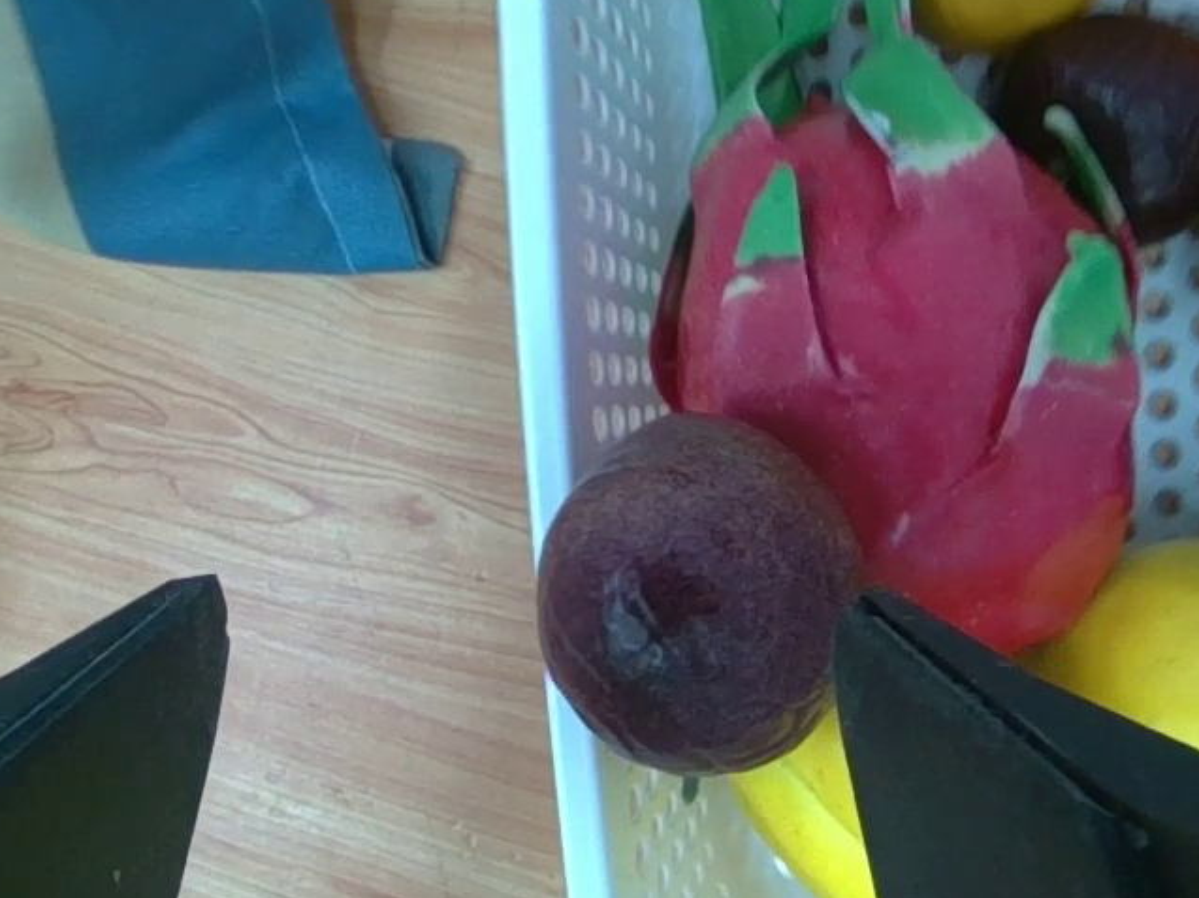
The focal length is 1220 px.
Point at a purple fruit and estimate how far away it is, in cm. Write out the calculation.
Location: (701, 593)
Opposite edges: (651, 766), (735, 423)
Size in pixels = √((735 - 651)² + (766 - 423)²) = 353 px
Physical size ≈ 5.6 cm
Depth = focal length · physical size / size in pixels = 1220 · 5.6 / 353 = 19.4 cm
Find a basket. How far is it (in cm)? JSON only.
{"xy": [541, 132], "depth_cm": 23.3}
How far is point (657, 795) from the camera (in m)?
0.271
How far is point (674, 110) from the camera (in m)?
0.304
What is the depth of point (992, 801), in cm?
9.7
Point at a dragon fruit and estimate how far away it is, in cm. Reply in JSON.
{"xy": [923, 358], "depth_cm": 21.3}
